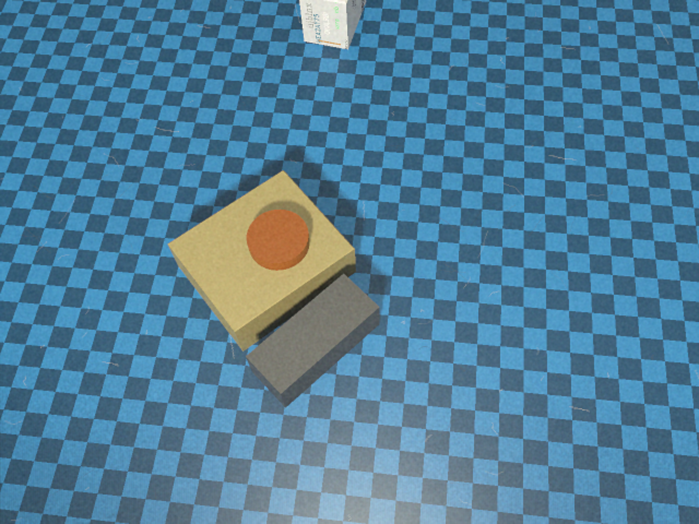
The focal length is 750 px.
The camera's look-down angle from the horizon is 62°.
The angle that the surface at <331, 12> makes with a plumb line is 0°.
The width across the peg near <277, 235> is 2.6 cm.
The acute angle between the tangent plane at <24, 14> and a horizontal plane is 0°.
